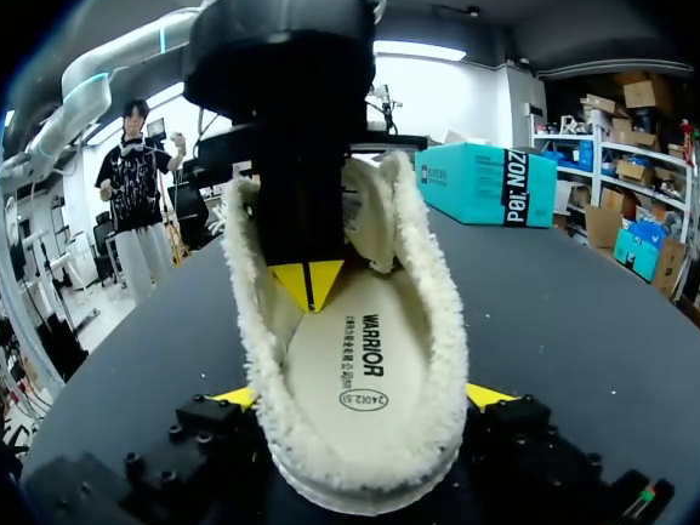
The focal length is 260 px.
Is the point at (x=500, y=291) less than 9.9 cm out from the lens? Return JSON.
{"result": false}

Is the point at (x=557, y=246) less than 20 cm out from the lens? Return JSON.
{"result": false}

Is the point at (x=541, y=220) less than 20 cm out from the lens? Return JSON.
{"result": false}

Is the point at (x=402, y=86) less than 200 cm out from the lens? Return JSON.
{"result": false}

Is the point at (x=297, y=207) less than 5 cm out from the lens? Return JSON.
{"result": false}

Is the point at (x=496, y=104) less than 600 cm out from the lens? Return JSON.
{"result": true}

